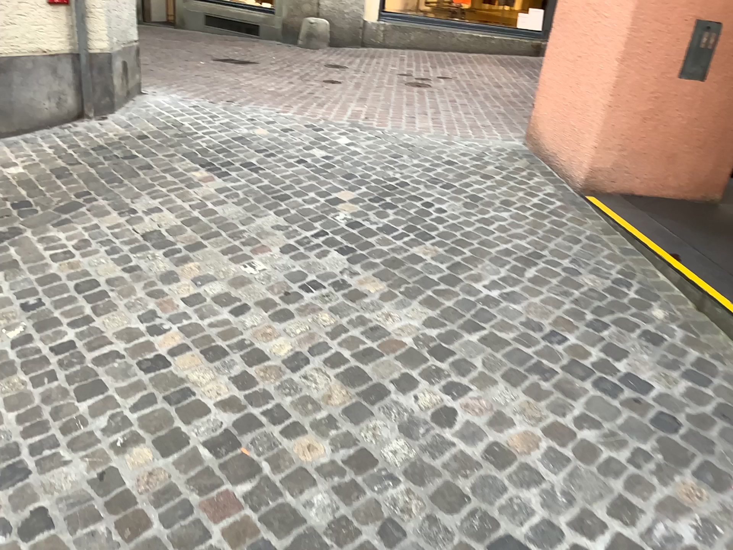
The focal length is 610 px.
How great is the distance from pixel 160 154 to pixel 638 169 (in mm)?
3005

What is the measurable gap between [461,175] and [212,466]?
269 cm

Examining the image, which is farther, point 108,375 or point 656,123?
point 656,123

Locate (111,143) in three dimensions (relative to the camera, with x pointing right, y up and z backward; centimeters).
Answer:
(-171, 91, -417)

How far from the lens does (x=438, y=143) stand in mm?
4469

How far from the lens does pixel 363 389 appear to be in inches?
83.3

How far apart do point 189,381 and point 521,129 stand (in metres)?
3.75

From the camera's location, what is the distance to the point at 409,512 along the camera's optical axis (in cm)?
168

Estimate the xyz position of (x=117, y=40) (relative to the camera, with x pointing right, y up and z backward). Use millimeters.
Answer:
(-1745, 1689, -4359)

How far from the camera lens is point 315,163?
13.1 ft

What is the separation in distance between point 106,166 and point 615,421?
10.7ft

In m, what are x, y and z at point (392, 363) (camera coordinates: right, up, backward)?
(0.12, -0.33, -2.24)

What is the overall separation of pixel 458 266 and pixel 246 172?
1.64 m

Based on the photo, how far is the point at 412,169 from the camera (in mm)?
3988

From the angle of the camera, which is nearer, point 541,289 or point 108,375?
point 108,375

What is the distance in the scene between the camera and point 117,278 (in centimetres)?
270

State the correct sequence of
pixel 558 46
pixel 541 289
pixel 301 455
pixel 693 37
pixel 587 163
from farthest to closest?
pixel 558 46, pixel 587 163, pixel 693 37, pixel 541 289, pixel 301 455

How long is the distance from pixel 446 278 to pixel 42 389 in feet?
5.47

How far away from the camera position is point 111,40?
14.2 ft

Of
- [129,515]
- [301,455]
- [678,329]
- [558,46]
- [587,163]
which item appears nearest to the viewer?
[129,515]

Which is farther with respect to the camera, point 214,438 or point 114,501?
point 214,438

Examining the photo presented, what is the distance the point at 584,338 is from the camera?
2406mm

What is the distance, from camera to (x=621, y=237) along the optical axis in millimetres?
3240
